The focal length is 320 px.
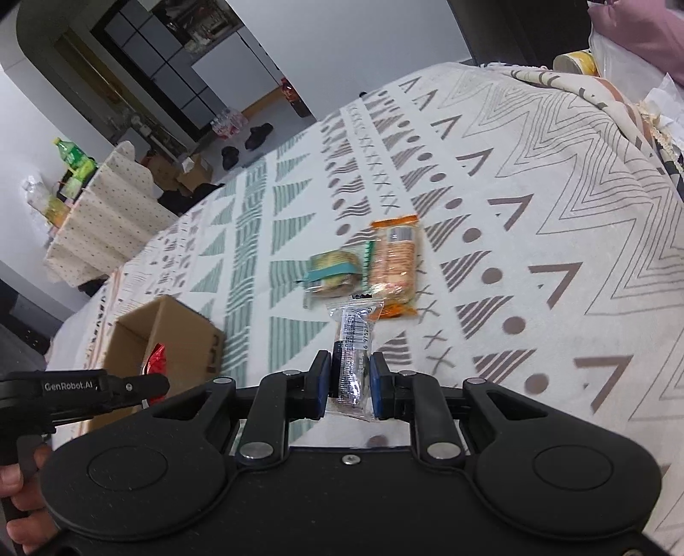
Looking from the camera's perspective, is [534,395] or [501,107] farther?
[501,107]

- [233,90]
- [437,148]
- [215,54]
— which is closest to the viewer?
[437,148]

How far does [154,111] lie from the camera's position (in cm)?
253.3

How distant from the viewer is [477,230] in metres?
0.265

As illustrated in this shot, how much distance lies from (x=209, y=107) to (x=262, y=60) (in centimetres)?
100.8

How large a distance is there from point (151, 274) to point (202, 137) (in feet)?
9.578

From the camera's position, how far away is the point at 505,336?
0.681 ft

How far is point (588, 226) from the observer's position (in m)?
0.202

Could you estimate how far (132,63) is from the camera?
204.1cm

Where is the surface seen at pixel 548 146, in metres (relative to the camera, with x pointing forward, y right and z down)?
(0.248, 0.194, -0.133)

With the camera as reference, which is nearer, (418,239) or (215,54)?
(418,239)

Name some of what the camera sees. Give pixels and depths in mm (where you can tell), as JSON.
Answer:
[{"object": "box", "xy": [171, 338], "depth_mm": 294}, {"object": "orange cracker pack", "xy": [393, 265], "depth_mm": 274}, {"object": "small clear-wrapped snack", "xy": [353, 342]}, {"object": "green-edged cookie pack", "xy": [334, 278], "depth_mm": 307}]

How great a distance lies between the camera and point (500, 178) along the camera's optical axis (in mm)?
279

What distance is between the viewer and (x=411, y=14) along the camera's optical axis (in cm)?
102.1

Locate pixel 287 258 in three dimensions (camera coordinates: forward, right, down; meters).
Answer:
(0.388, -0.078, -0.028)

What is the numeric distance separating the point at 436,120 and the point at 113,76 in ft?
11.638

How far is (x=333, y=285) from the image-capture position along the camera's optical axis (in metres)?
0.304

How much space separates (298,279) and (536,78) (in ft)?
1.265
